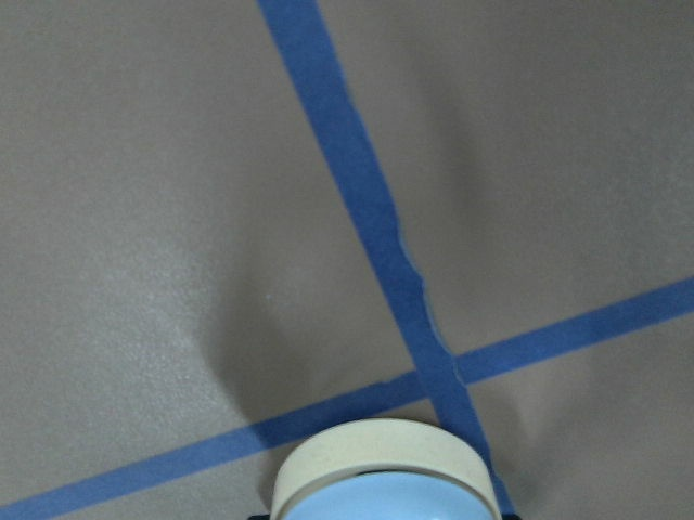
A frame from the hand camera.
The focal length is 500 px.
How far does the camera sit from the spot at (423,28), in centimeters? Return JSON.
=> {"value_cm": 10.2}
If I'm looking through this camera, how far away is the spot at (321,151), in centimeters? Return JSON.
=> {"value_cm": 11.3}
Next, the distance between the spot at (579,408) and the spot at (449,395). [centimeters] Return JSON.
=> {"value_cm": 3.9}
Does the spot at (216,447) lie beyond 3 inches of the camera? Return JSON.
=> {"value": true}
